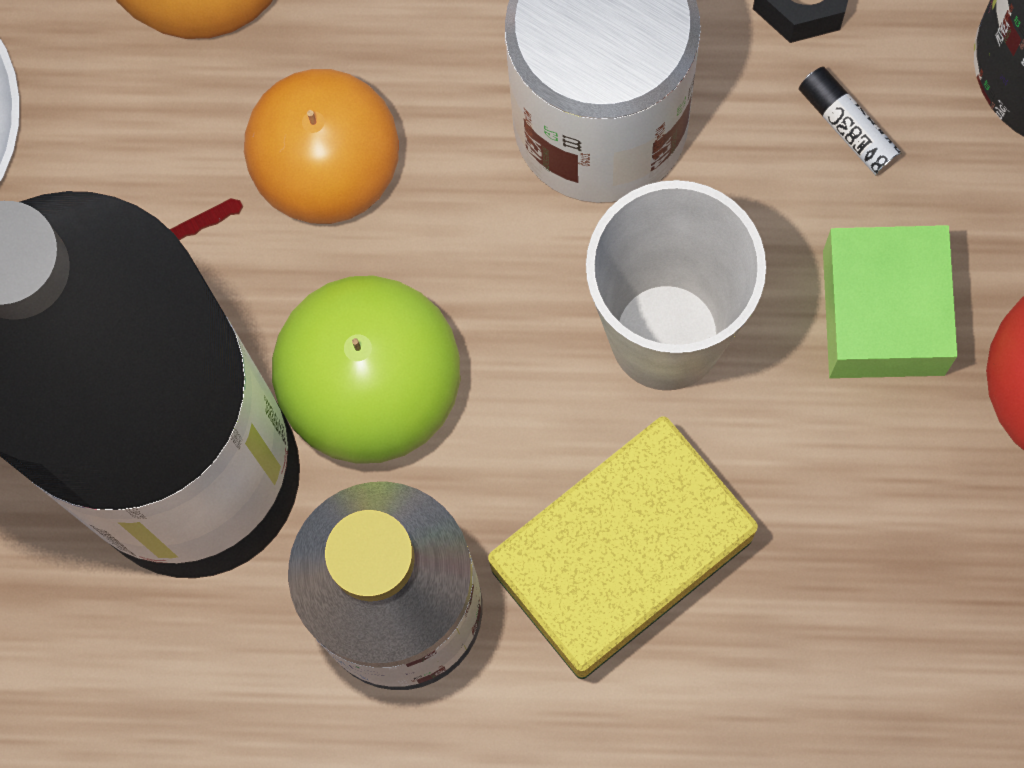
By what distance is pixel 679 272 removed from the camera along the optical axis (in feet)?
3.01

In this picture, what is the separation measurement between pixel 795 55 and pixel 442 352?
212 mm

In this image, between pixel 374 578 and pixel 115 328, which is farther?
pixel 374 578

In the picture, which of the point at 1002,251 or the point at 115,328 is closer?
the point at 115,328

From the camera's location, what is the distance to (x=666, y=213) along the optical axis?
0.86 m

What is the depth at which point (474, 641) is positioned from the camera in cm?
90.4

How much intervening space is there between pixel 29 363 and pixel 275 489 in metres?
0.23

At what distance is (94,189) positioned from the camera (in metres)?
0.96

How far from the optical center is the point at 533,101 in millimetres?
859

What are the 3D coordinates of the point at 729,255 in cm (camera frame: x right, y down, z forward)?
(8.4, -5.0, 87.2)

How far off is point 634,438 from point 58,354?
0.30 meters

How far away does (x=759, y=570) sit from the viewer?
91.0cm

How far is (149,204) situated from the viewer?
95.5 cm

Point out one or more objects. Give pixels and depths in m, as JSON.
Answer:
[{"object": "cup", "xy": [674, 280], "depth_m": 0.928}, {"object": "battery", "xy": [849, 121], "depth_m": 0.939}]

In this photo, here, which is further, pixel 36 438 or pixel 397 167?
pixel 397 167

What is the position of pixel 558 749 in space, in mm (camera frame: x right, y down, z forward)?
(18, 145, 896)

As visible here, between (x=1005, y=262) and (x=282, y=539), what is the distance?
320mm

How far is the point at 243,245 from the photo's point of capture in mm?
949
